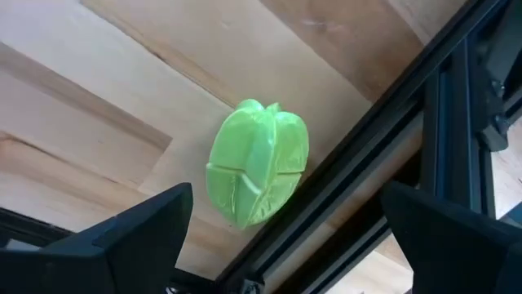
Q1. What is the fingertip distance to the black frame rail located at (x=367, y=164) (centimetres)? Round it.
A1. About 8cm

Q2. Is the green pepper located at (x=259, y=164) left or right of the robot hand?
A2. Left

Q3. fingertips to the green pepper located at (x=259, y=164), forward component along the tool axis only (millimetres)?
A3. About 20mm

